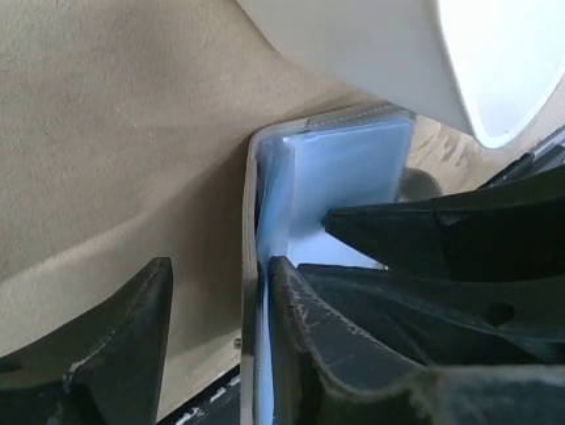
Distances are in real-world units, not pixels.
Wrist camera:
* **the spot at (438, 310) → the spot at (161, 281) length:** 8.8 cm
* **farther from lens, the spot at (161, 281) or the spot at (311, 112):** the spot at (311, 112)
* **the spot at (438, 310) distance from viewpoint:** 16.1 cm
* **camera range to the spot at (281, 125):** 19.3 cm
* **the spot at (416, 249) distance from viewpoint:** 21.0 cm
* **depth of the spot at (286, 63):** 18.3 cm
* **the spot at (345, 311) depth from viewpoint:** 19.3 cm
